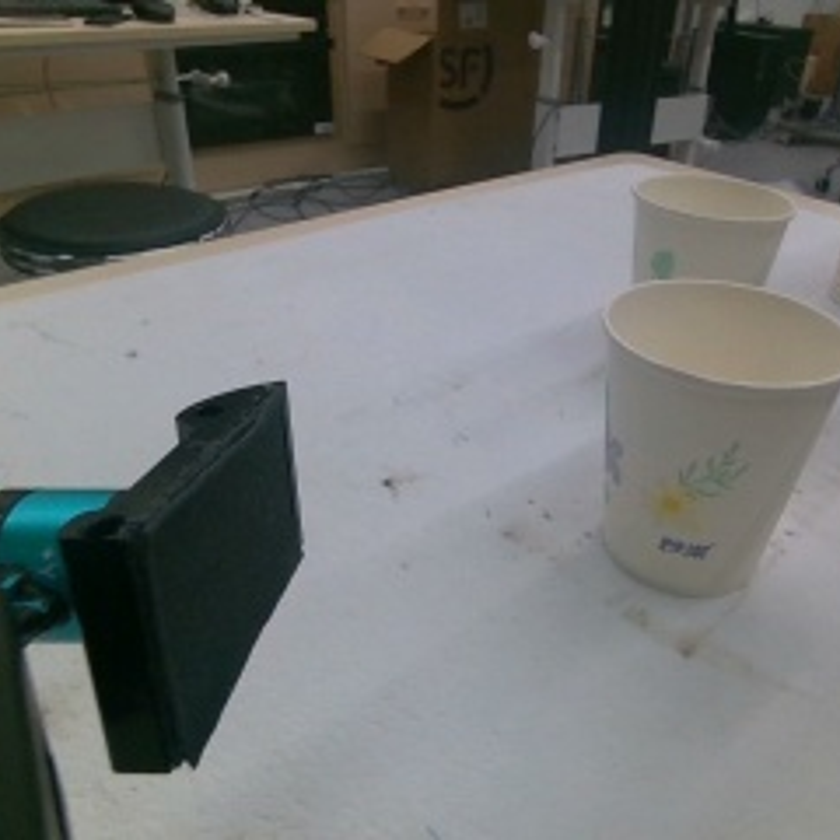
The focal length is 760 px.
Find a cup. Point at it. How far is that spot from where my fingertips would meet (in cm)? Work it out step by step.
Where the fingertips would meet: at (579, 469), depth: about 11.4 cm
Cup: at (712, 484), depth: about 21.2 cm
Ahead = object depth - fingertip depth = 21.2 - 11.4 = 9.8 cm
Right of the fingertips: about 4.5 cm
Down from the fingertips: about 1.1 cm
Total distance = sqrt(ahead^2 + right^2 + down^2) = sqrt(9.8^2 + 4.5^2 + 1.1^2) = 10.8 cm
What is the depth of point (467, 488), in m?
0.280
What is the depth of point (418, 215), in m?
0.544
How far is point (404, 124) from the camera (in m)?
2.647
